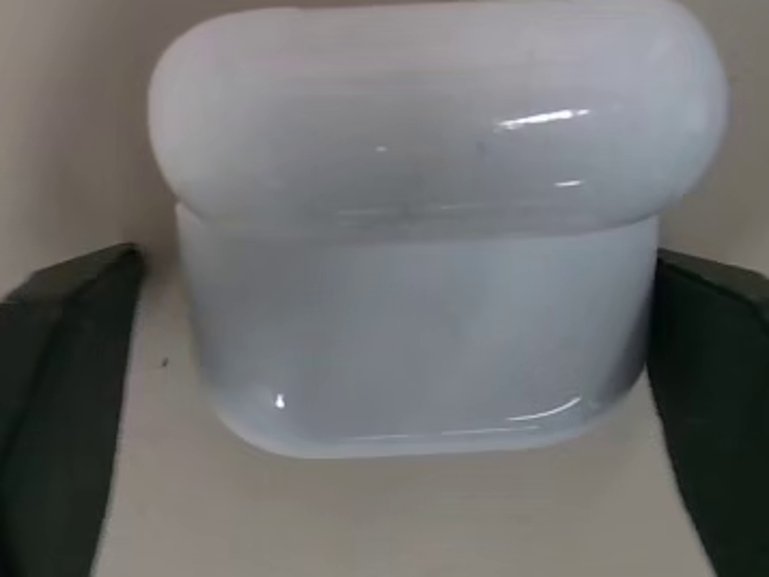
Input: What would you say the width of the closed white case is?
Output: roughly 4.6 centimeters
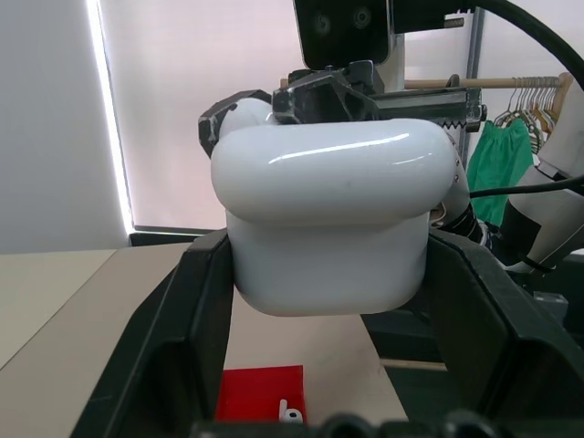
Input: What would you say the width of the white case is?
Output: roughly 4.9 centimeters
